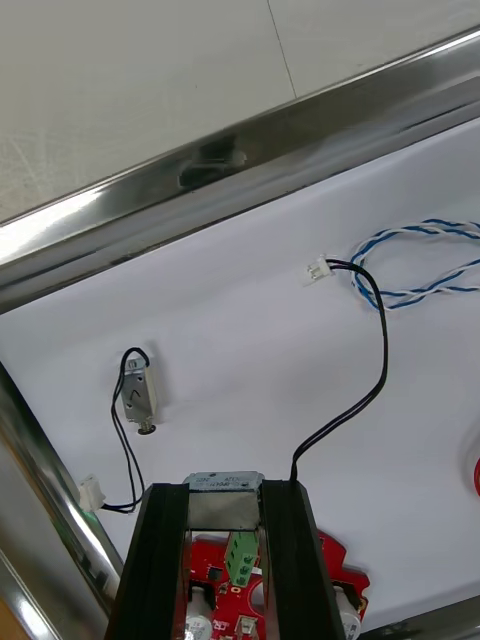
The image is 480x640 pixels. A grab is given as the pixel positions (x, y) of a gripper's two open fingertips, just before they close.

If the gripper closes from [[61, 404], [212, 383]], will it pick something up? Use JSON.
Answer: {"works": true}

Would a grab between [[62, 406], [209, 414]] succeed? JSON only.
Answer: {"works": true}

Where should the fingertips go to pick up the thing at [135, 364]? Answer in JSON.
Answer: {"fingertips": [[90, 401], [183, 389]]}

